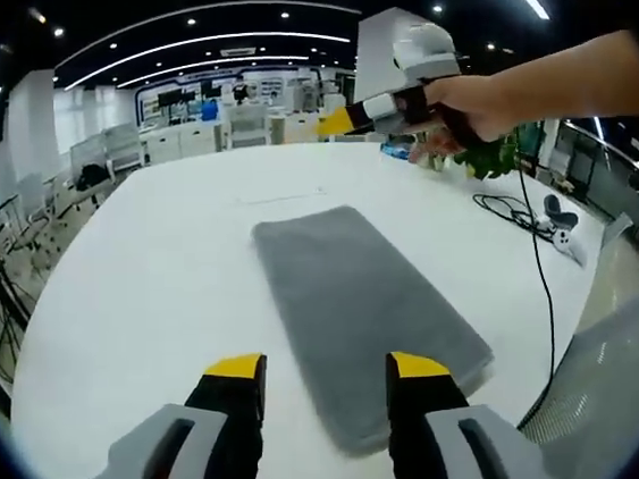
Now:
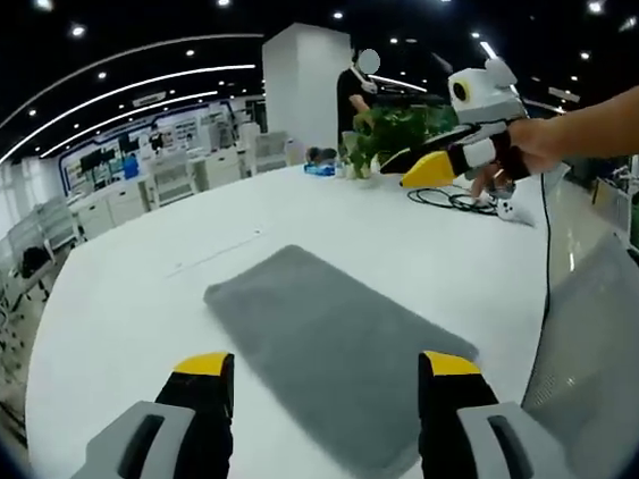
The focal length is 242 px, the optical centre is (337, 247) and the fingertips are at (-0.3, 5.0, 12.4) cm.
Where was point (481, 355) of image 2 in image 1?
[496, 360]
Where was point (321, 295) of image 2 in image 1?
[362, 256]
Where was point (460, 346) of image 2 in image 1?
[476, 344]
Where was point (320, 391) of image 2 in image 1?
[333, 340]
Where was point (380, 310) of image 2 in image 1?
[414, 285]
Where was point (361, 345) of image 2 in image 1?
[385, 310]
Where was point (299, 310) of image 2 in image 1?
[338, 263]
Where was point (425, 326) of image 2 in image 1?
[451, 313]
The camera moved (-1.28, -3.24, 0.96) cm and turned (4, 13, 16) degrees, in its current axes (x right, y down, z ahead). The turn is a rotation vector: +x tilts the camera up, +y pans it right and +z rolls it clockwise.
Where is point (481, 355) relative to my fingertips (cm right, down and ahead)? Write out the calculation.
Same point in image 1: (496, 360)
Lens distortion: too large to triangulate
Depth by eye ≈ 24.5 cm
Right of the camera ≈ 18.5 cm
Down from the camera ≈ 13.7 cm
From the fingertips = (right, down, depth) − fingertips = (18.5, 13.7, 24.5) − (-0.3, 5.0, 12.4) = (18.8, 8.7, 12.1) cm
Would the fingertips close on that exact spot? no
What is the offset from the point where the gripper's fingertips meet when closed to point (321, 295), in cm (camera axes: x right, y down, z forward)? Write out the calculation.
Same point in image 1: (362, 256)
Lens distortion: small
Corrected for the turn = (362, 256) rotated by (-4, -13, -16) degrees = (311, 273)
Parallax in y = 273 − 295 = -22 px
Pixels from centre = 273 − 247 = 26 px
Depth = (focal length × move down − pixels from centre × move ahead) / parallax = (242 × (-3.24) − 26 × 0.96) / (-22) = (-784.08 − 24.96) / (-22) = -809.04 / (-22) = 36.8 cm
Right of the camera ≈ -2.4 cm
Down from the camera ≈ 7.5 cm
From the fingertips = (right, down, depth) − fingertips = (-2.4, 7.5, 36.8) − (-0.3, 5.0, 12.4) = (-2.1, 2.5, 24.4) cm
Would the fingertips close on that exact spot? no
